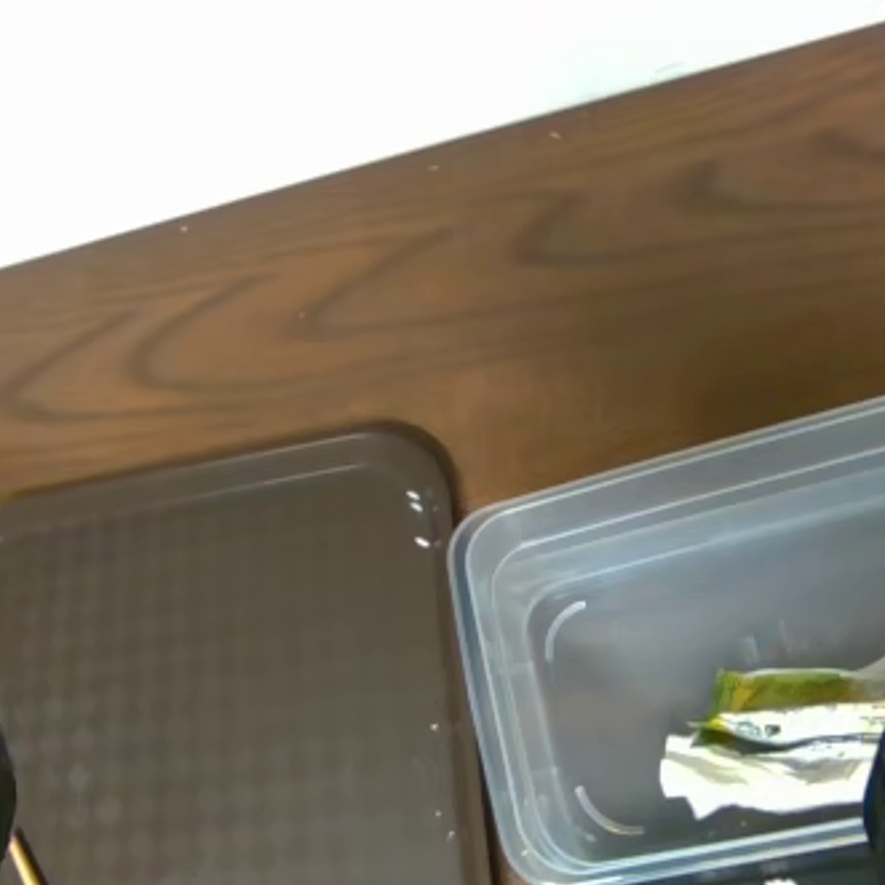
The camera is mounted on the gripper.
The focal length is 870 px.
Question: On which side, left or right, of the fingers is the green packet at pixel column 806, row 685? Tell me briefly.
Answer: Looks like right.

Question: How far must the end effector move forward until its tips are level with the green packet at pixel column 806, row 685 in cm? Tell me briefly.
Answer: Close to 20.1 centimetres.

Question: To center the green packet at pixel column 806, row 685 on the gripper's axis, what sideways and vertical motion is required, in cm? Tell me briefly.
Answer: Shift 14.5 centimetres to the right and 14.2 centimetres down.

